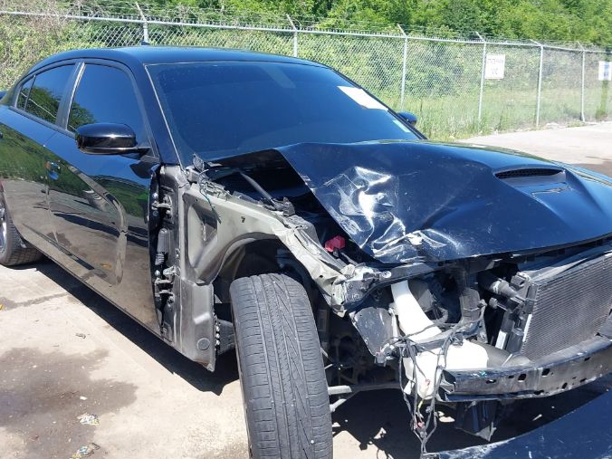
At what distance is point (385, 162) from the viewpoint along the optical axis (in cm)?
251

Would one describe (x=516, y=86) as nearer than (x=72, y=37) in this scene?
No

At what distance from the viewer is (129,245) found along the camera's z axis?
324 centimetres

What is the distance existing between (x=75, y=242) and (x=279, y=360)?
197 centimetres

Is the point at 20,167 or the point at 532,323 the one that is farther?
the point at 20,167

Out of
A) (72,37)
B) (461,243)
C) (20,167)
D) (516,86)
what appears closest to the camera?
(461,243)

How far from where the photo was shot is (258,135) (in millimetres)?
3309

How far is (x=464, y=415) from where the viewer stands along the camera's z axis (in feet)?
7.75

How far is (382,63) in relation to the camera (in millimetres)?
12818

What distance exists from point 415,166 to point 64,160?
87.5 inches

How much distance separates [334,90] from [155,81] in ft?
3.62

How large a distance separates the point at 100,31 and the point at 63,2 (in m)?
1.84

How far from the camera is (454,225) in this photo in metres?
2.24

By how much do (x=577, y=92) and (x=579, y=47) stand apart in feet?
4.00

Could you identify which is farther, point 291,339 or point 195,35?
point 195,35

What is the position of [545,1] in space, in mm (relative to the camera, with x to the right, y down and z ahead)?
(14167, -13480, 38731)

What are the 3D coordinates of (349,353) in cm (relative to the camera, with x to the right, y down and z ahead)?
(18, 52, 269)

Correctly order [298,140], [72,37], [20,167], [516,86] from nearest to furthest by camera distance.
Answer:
[298,140] < [20,167] < [72,37] < [516,86]

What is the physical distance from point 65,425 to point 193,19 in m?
12.9

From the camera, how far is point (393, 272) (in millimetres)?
2149

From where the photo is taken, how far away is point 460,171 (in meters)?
2.48

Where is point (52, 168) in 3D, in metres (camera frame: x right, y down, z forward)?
(-1.52, -0.36, 3.92)

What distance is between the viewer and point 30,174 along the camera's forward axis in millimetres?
4280
